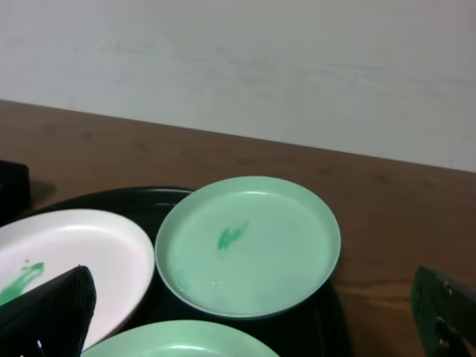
Camera view: the plate at column 53, row 242 left or right of the gripper?
1: right
2: left
-> 2: left
Determine the lateral and vertical displacement of the end effector required to align it with the black tray at column 305, row 331 in the gripper's own frame.
1: 0.048 meters to the left / 0.156 meters up
2: 0.048 meters to the right / 0.156 meters down
3: 0.048 meters to the left / 0.156 meters down
4: 0.048 meters to the right / 0.156 meters up
-> 2: 0.048 meters to the right / 0.156 meters down
Is the black tray at column 305, row 331 still farther away than 0.05 meters along the line the tool tip is pointing?
1: No
2: Yes
-> 2: Yes
